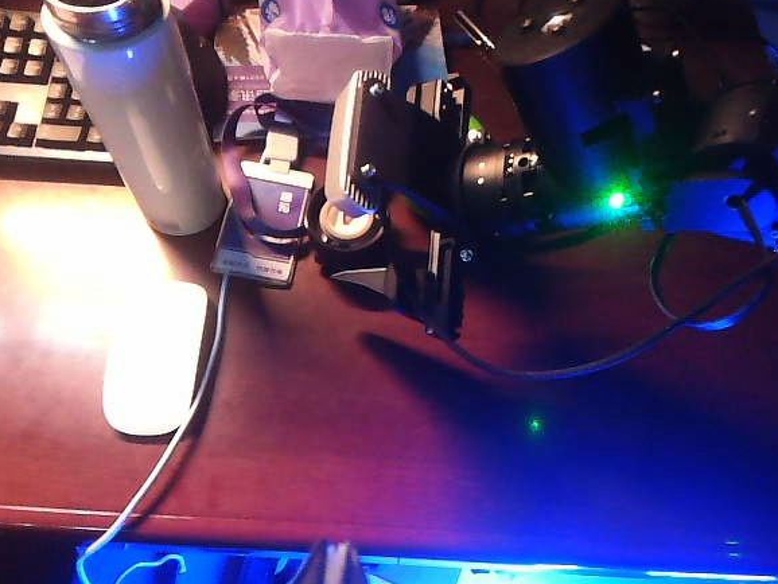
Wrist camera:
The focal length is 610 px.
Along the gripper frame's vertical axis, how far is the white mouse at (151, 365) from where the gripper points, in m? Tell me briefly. Go 0.157 m down.
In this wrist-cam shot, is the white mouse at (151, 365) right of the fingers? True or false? False.
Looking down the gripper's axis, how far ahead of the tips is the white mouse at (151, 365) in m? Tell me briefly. Approximately 0.279 m.
